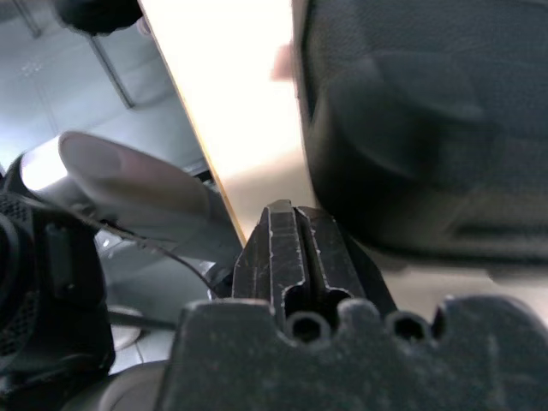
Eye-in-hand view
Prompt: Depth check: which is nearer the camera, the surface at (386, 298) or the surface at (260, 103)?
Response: the surface at (386, 298)

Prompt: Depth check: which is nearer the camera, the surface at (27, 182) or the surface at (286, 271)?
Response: the surface at (286, 271)

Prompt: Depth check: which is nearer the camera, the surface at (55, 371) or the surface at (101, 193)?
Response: the surface at (55, 371)

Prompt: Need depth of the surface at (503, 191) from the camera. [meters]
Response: roughly 0.090 metres

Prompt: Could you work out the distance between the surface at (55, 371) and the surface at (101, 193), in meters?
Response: roughly 0.143 metres

